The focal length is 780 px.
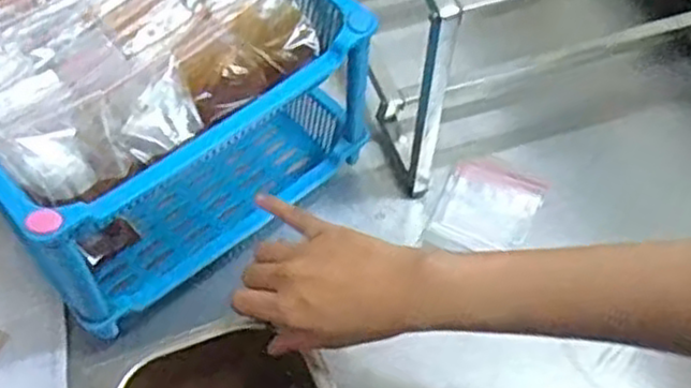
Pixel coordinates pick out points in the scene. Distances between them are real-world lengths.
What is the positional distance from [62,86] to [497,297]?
1.157 ft

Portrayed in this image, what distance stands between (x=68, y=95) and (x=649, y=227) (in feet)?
1.796

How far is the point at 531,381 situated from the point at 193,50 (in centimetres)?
38.9

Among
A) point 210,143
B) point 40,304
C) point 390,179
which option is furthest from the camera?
point 390,179

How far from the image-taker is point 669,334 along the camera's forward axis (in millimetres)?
437

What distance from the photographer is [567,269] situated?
457 millimetres

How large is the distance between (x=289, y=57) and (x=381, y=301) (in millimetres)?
249

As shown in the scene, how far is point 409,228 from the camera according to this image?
28.86 inches

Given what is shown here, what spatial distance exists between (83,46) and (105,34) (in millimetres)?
20

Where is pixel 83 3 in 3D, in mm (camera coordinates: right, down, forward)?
(-213, -155, 629)

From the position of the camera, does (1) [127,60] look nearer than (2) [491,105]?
Yes

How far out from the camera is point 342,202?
75.1 centimetres

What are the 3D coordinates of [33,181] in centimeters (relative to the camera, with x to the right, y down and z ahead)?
(-22.5, -0.9, 55.1)

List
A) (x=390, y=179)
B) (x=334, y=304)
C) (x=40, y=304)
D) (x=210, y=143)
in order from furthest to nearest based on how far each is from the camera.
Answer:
(x=390, y=179), (x=40, y=304), (x=210, y=143), (x=334, y=304)

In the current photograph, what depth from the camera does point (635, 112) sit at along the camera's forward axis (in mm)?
796

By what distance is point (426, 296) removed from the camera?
0.473 metres

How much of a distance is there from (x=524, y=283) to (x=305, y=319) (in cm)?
13.6

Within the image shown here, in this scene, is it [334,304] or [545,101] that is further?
[545,101]

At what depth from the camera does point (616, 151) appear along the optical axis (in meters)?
0.793

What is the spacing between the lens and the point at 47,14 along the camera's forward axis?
24.34 inches

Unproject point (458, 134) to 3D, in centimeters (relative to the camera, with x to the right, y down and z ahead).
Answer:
(11.5, -6.1, 81.7)

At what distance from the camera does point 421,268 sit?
47.7 cm

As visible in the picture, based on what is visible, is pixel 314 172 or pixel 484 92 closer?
pixel 314 172
